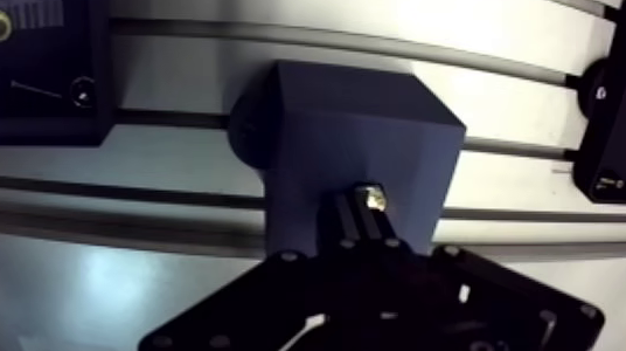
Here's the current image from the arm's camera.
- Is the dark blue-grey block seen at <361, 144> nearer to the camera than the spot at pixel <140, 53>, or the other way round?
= dark blue-grey block seen at <361, 144>
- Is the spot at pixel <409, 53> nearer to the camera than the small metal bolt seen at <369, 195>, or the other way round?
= small metal bolt seen at <369, 195>
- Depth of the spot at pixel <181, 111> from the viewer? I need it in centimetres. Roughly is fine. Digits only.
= 24
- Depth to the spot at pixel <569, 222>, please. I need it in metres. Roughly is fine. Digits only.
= 0.30
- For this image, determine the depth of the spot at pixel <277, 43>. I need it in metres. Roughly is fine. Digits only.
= 0.22
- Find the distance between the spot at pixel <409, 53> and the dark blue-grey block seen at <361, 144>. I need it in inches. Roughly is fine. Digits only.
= 3
